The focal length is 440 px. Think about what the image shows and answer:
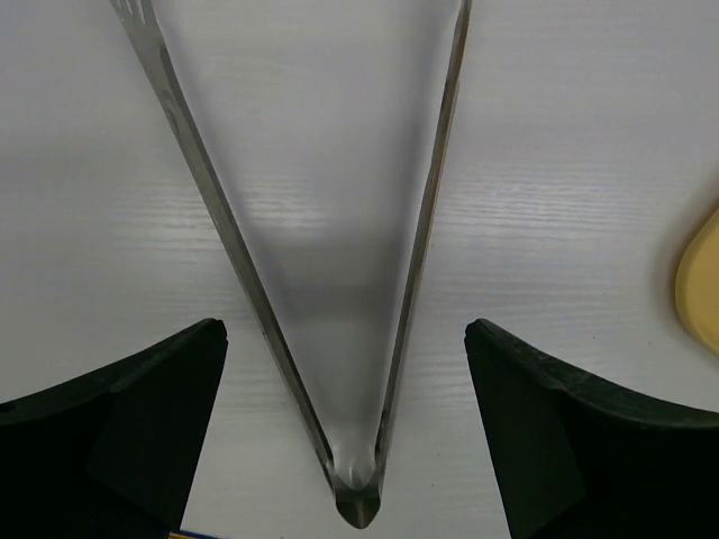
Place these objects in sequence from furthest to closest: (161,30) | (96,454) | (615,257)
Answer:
(615,257)
(161,30)
(96,454)

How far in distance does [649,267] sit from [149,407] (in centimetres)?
20.3

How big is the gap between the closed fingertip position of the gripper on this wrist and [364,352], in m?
0.051

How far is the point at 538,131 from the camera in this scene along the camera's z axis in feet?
0.601

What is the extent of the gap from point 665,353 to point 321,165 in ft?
0.585

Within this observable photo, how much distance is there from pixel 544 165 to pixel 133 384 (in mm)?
171

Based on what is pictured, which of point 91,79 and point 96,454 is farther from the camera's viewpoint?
point 91,79

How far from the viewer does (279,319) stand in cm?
19.3

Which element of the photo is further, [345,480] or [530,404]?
[345,480]

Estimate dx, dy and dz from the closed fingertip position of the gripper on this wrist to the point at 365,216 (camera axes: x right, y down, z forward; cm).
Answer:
(0.7, -4.1, 3.7)

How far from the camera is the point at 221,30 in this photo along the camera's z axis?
0.566ft

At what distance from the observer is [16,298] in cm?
18.7

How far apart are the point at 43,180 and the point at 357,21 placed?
5.66 inches

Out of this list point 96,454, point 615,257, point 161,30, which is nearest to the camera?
point 96,454

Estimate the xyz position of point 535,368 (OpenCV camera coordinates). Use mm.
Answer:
(38, 20, 96)

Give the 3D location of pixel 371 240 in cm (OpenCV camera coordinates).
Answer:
(0.4, -1.5, 18.8)

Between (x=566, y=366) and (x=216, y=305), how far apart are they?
14.3cm

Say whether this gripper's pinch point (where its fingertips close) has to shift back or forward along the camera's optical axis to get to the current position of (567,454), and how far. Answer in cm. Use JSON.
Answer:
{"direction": "back", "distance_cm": 7.2}

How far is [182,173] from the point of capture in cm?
18.1

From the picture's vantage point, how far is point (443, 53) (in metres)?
0.177

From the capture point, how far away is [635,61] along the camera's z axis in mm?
180

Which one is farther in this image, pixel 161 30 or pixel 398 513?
pixel 398 513

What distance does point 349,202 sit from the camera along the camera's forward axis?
185 mm

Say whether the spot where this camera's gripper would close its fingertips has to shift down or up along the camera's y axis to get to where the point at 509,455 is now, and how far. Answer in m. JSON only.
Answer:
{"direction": "down", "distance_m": 0.029}

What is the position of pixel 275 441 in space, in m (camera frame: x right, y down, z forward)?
(-0.040, 0.077, 0.202)

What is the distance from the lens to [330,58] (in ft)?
0.576

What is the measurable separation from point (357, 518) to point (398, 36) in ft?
0.709
